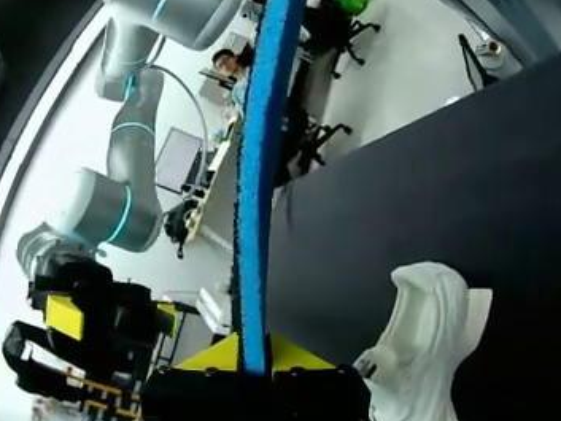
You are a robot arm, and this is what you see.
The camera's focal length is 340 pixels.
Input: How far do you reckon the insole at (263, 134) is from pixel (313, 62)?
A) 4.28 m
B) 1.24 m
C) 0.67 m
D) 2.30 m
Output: A
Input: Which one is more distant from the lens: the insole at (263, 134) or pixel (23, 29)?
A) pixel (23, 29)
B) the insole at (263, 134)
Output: A
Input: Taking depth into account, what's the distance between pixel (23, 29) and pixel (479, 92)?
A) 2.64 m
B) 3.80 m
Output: B
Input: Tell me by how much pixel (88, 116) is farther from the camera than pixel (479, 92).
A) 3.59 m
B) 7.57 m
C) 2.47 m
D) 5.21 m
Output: C
